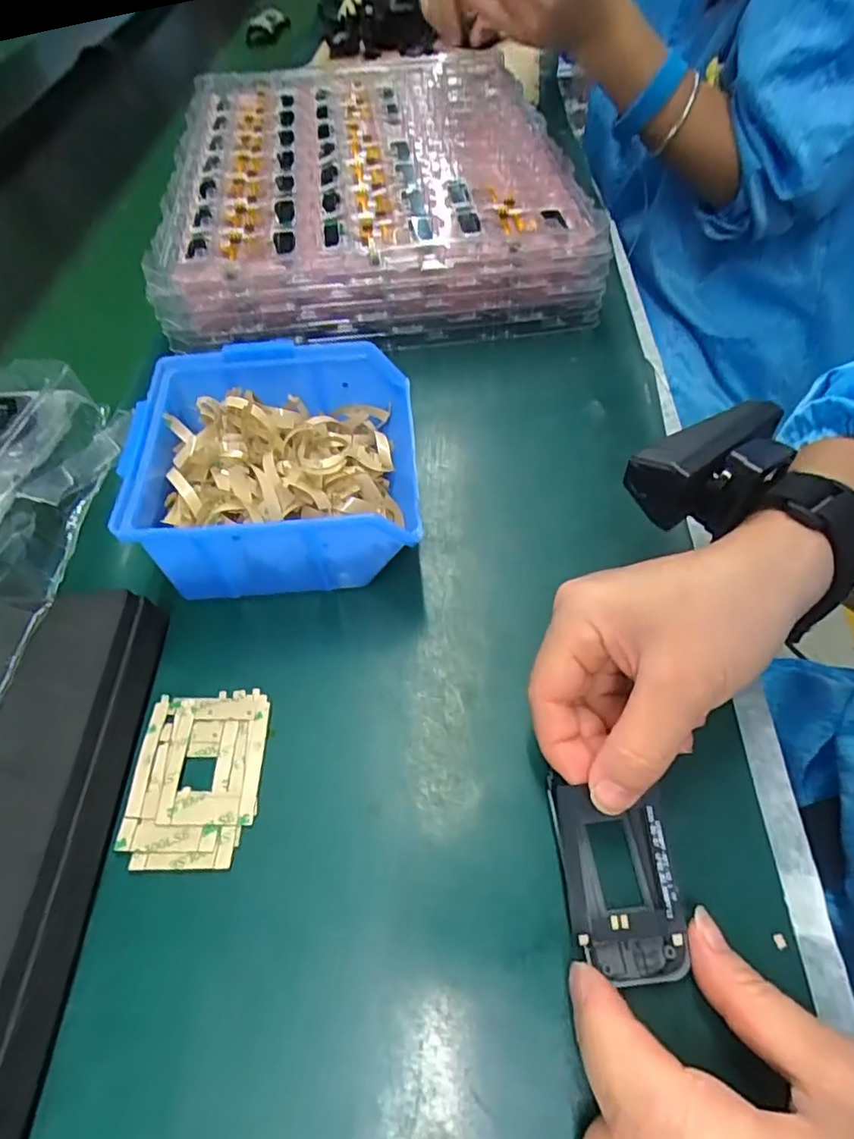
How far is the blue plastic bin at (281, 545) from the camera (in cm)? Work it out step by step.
Edge pixels: (118, 469), (417, 469)
Real size ~ 15.4 cm
Size in pixels = 417 - 118 = 299 px
Focal length ~ 580 px
Depth = focal length * real size / size in pixels = 580 * 15.4 / 299 = 29.9 cm
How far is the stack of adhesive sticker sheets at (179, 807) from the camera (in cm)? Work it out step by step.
Edge pixels: (222, 691), (176, 872)
Real size ~ 7.9 cm
Size in pixels = sqrt((222 - 176)**2 + (872 - 691)**2) = 187 px
Depth = focal length * real size / size in pixels = 580 * 7.9 / 187 = 24.5 cm
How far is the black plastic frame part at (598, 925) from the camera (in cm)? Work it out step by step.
Edge pixels: (585, 786), (619, 989)
Real size ~ 7.7 cm
Size in pixels = sqrt((619 - 585)**2 + (989 - 786)**2) = 206 px
Depth = focal length * real size / size in pixels = 580 * 7.7 / 206 = 21.7 cm
